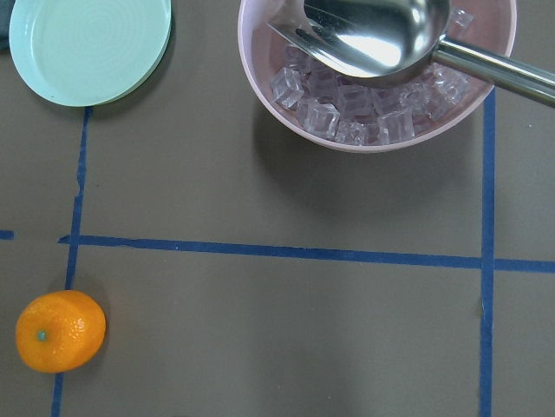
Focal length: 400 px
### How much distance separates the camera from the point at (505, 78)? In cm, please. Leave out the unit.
26.4

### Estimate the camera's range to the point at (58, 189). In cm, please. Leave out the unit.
42.7

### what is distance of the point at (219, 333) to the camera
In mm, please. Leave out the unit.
387

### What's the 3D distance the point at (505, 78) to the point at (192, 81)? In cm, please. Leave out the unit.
28.8

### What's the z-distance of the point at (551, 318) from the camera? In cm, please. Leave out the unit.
34.6

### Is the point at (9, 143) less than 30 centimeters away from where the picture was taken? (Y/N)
N.

